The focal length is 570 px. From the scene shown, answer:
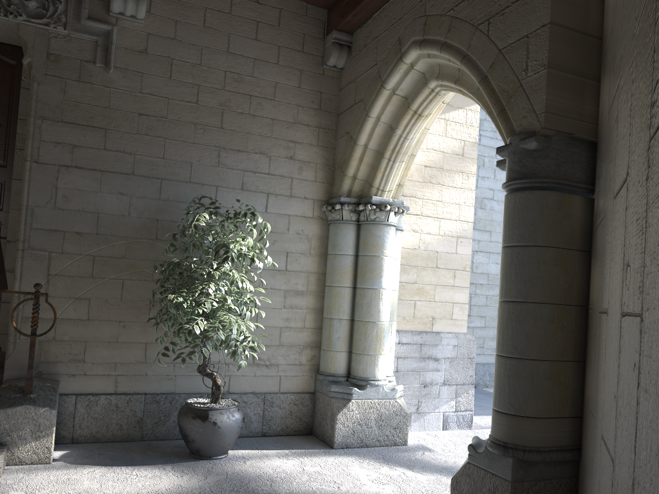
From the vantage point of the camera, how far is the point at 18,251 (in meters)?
3.44

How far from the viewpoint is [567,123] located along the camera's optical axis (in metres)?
2.38

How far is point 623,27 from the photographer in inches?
63.9

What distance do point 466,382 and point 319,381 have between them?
1343mm

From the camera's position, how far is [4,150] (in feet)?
14.6

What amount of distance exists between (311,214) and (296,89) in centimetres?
92

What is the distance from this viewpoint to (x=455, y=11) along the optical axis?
296cm

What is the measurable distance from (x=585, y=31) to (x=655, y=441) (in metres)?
2.10

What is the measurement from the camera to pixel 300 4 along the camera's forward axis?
4.17 m

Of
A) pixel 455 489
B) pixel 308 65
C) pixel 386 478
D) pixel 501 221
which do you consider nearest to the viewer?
pixel 455 489

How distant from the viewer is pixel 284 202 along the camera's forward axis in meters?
4.12

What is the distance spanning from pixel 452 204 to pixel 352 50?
1463 millimetres

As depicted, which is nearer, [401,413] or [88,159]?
[88,159]

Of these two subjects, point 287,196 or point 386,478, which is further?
point 287,196

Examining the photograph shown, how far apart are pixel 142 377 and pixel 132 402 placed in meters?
0.17

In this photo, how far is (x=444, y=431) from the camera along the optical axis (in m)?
4.59

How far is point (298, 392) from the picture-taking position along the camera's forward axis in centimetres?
415

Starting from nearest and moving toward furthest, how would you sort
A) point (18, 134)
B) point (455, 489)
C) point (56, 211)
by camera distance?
point (455, 489), point (56, 211), point (18, 134)

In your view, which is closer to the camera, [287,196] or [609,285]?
[609,285]

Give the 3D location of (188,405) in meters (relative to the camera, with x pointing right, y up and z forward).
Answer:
(-0.84, -0.79, 3.40)

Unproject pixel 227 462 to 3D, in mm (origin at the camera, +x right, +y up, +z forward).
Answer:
(-602, -1117, 3363)

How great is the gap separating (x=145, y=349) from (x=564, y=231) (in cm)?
265

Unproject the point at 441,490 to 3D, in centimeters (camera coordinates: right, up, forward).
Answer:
(61, -119, 313)
